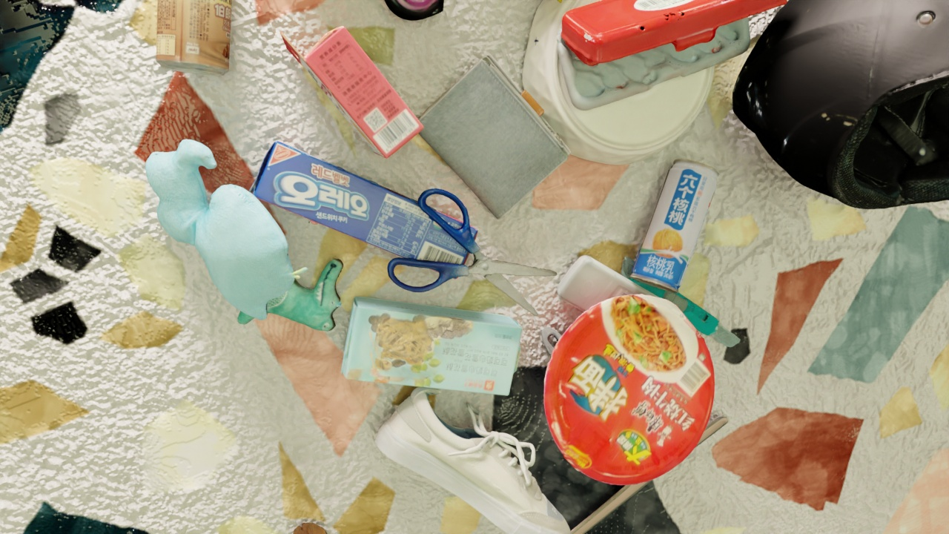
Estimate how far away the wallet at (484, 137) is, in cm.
67.1
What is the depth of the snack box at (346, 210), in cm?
64.4
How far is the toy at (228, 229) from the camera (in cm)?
59.9
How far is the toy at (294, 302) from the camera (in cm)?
65.9
